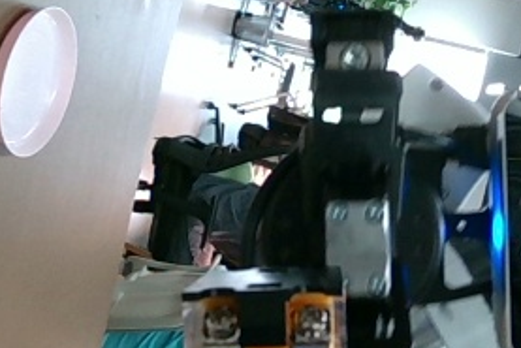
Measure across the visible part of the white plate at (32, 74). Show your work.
Actual span ≈ 17.6 cm
Opposite edges: (14, 152), (50, 8)
Apparent span = sqrt((50 - 14)^2 + (152 - 8)^2) = 148 px
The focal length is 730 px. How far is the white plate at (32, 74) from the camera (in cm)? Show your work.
Depth = focal length * actual span / apparent span = 730 * 17.6 / 148 = 86.8 cm
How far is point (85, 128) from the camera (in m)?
1.099
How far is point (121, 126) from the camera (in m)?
1.255
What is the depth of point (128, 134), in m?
1.302
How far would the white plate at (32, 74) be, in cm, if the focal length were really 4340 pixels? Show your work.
Depth = focal length * actual span / apparent span = 4340 * 17.6 / 148 = 516.1 cm
